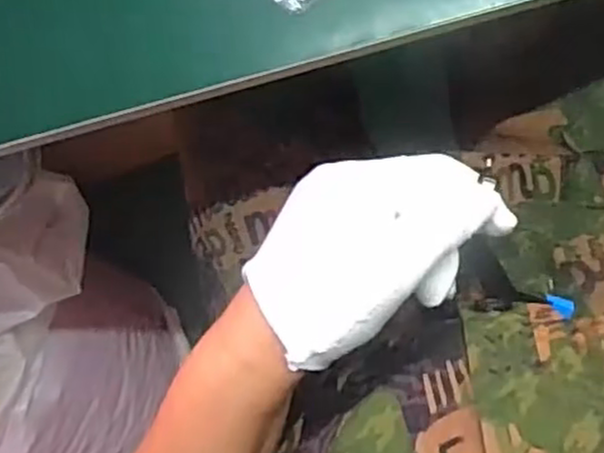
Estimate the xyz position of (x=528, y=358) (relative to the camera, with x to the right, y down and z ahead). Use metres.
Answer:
(0.089, 0.050, 0.284)

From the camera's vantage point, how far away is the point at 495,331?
29.6 centimetres

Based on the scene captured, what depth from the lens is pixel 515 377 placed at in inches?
11.04

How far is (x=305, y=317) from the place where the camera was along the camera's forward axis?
31.7 centimetres

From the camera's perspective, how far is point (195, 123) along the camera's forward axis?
566mm

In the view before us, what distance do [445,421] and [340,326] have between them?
0.057m

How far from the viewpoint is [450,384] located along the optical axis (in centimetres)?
29.4

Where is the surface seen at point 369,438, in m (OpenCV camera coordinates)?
(0.027, 0.078, 0.289)

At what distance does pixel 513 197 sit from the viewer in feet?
1.547

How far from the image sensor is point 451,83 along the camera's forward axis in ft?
1.981

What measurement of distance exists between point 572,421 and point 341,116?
386 mm

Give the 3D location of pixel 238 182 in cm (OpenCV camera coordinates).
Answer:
(-4.7, -3.7, 58.0)

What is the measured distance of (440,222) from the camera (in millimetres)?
318

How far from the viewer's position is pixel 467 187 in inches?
12.80

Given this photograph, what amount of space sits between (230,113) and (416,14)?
0.234m
